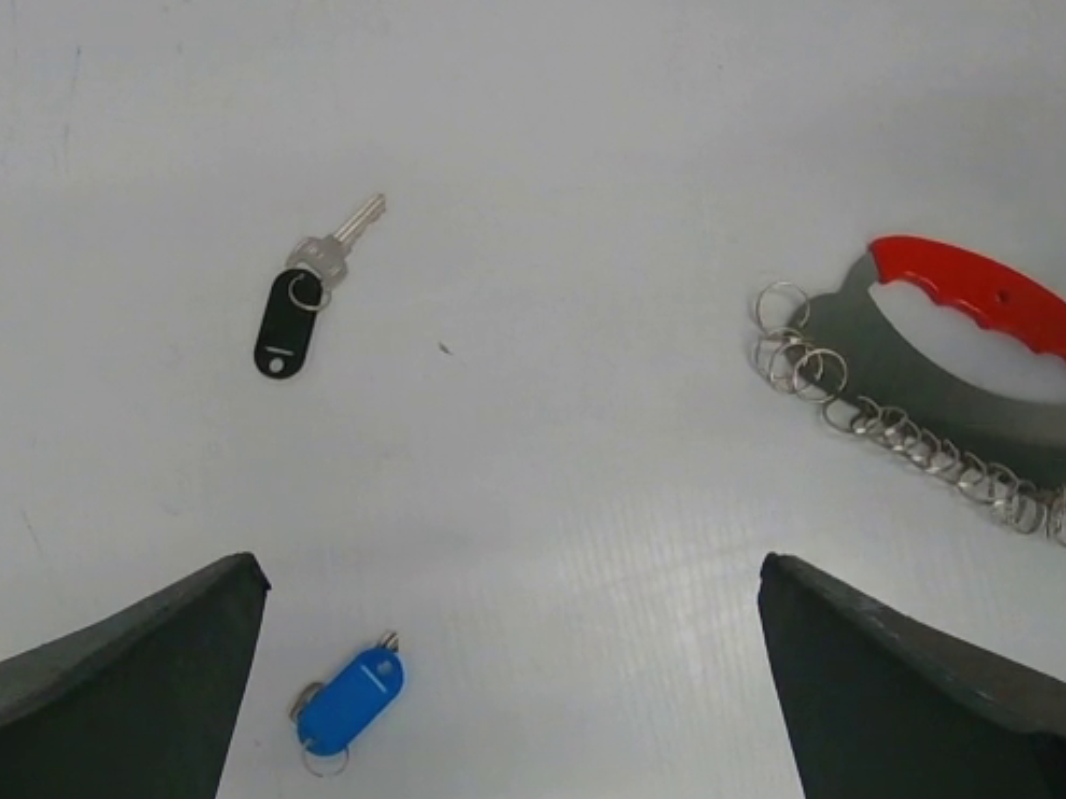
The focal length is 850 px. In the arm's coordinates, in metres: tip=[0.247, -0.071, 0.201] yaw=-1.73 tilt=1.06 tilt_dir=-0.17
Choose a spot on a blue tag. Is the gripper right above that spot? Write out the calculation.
Blue tag: pixel (347, 705)
Where the gripper would land: (511, 599)
Error right in the picture ~ -0.062 m
Error up in the picture ~ -0.040 m
Picture right, in the arm's axes = (cos(yaw), sin(yaw)) = (cos(-1.73), sin(-1.73)) = (-0.159, -0.987)
Picture up, in the arm's axes = (-sin(yaw), cos(yaw)) = (0.987, -0.159)
Move = error right * picture right + error up * picture up = -0.062 * (-0.159, -0.987) + (-0.040) * (0.987, -0.159) = (-0.030, 0.068) m
New position = tip + move = (0.247, -0.071) + (-0.030, 0.068) = (0.217, -0.003) m
Distance to move = sqrt((-0.030)**2 + 0.068**2) = 0.074 m
Lined up (within 0.02 m)? 0.074 >= 0.02, so no
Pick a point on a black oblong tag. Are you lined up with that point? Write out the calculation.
Black oblong tag: pixel (293, 298)
Where the gripper would land: (511, 599)
Error right in the picture ~ -0.090 m
Error up in the picture ~ 0.123 m
Picture right, in the arm's axes = (cos(yaw), sin(yaw)) = (cos(-1.73), sin(-1.73)) = (-0.159, -0.987)
Picture up, in the arm's axes = (-sin(yaw), cos(yaw)) = (0.987, -0.159)
Move = error right * picture right + error up * picture up = -0.090 * (-0.159, -0.987) + 0.123 * (0.987, -0.159) = (0.136, 0.069) m
New position = tip + move = (0.247, -0.071) + (0.136, 0.069) = (0.383, -0.002) m
Distance to move = sqrt(0.136**2 + 0.069**2) = 0.153 m
Lined up (within 0.02 m)? 0.153 >= 0.02, so no
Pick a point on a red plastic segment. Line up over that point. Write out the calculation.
Red plastic segment: pixel (965, 281)
Where the gripper would land: (511, 599)
Error right in the picture ~ 0.195 m
Error up in the picture ~ 0.135 m
Picture right, in the arm's axes = (cos(yaw), sin(yaw)) = (cos(-1.73), sin(-1.73)) = (-0.159, -0.987)
Picture up, in the arm's axes = (-sin(yaw), cos(yaw)) = (0.987, -0.159)
Move = error right * picture right + error up * picture up = 0.195 * (-0.159, -0.987) + 0.135 * (0.987, -0.159) = (0.102, -0.214) m
New position = tip + move = (0.247, -0.071) + (0.102, -0.214) = (0.349, -0.285) m
Distance to move = sqrt(0.102**2 + (-0.214)**2) = 0.237 m
Lined up before the move (within 0.02 m)? 0.237 >= 0.02, so no
